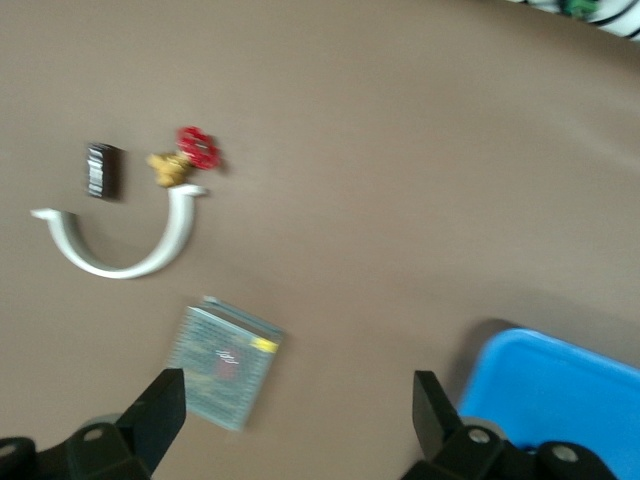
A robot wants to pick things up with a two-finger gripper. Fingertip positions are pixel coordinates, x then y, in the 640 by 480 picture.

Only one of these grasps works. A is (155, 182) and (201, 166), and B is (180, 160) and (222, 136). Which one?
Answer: B

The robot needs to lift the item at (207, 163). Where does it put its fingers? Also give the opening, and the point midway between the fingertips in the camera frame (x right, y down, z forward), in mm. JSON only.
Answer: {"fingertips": [[186, 159], [218, 142]], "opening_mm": 41, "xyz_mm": [-135, -104, 433]}

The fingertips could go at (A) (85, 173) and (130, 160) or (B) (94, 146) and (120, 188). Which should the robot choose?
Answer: A

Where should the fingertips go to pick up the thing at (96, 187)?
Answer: [[83, 173], [130, 166]]

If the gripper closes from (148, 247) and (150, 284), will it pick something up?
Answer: Yes

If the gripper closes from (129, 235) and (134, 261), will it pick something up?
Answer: No

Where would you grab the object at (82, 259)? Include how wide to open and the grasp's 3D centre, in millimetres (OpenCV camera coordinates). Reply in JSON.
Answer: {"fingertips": [[133, 258], [138, 284]], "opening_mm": 31, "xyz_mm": [-223, 32, 458]}

